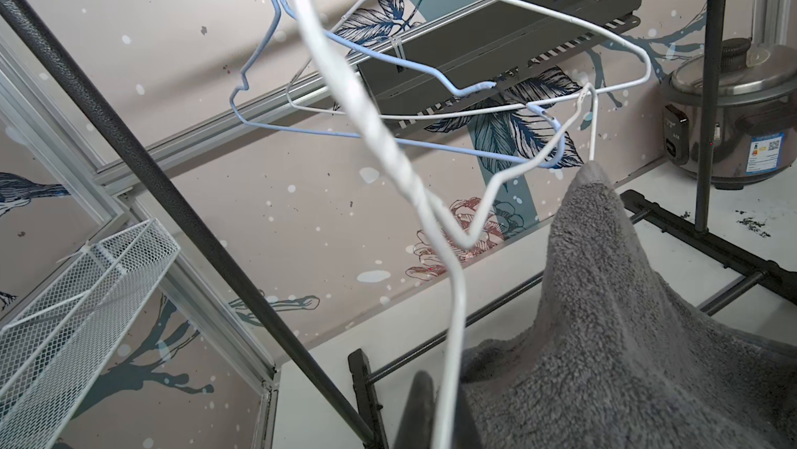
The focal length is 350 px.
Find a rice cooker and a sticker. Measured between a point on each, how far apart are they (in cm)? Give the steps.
Rice cooker: pixel (765, 76), depth ≈ 54.6 cm
Sticker: pixel (765, 148), depth ≈ 56.8 cm
Offset in the image plane ≈ 10.4 cm
Depth offset = 56.8 − 54.6 = 2.2 cm
Total distance = √(offset in the image plane² + depth offset²) = √(10.4² + 2.2²) = 10.6 cm
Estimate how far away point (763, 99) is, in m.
0.53
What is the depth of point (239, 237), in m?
0.62
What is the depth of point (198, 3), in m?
0.49
